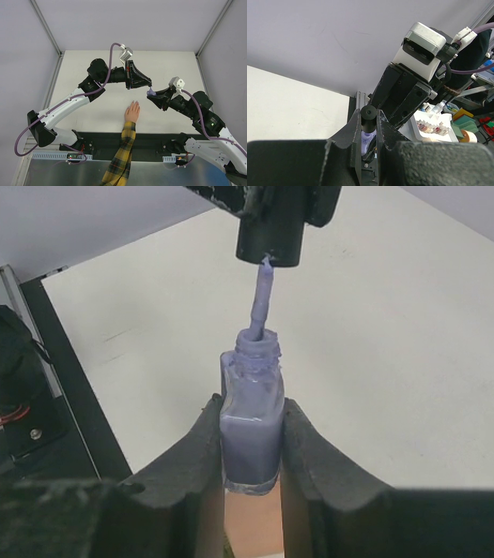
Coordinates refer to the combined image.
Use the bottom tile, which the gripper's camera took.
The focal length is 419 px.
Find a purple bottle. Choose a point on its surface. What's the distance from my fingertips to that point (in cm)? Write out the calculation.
Where the fingertips would meet: pixel (255, 409), depth ≈ 14.9 cm
Purple bottle: pixel (253, 419), depth ≈ 11.8 cm
Forward = object depth − fingertip depth = 11.8 − 14.9 = -3.1 cm
Right of the fingertips ≈ 0.0 cm
Down from the fingertips ≈ -0.1 cm
Distance = √(forward² + right² + down²) = √((-3.1)² + 0.0² + (-0.1)²) = 3.1 cm
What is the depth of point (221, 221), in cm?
82.2
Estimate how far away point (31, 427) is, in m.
0.543
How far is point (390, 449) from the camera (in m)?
0.504
